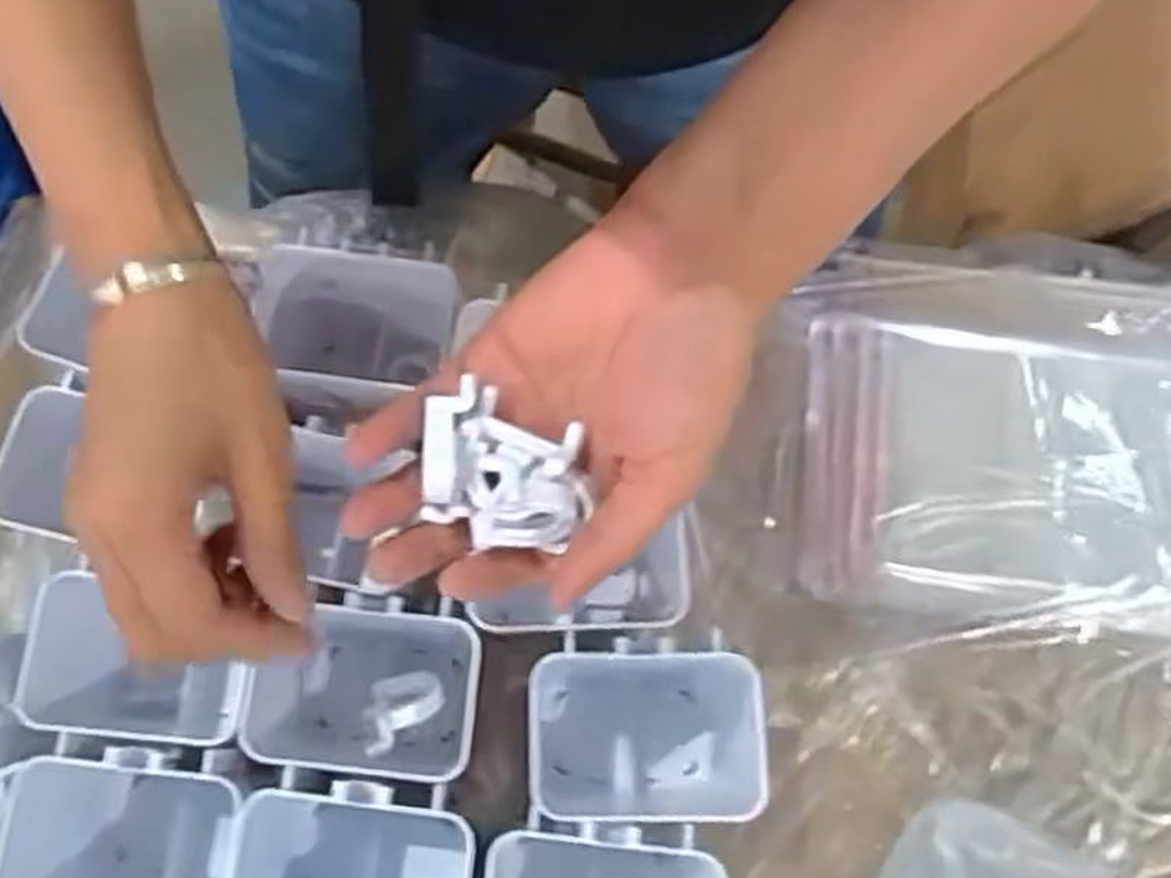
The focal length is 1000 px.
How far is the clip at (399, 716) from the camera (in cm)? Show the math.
Edge pixels: (367, 751), (445, 693)
Real size ≈ 4.0 cm
Size in the image = √((445 - 367)² + (751 - 693)²) = 97 px
Distance from the camera = focal length × real size / size in the image = 1000 × 4.0 / 97 = 41.2 cm
